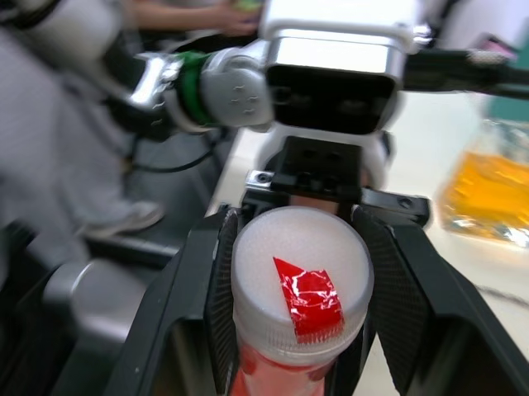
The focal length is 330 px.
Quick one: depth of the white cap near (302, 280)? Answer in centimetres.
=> 7.7 centimetres.
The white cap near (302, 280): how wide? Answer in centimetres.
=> 3.3 centimetres.
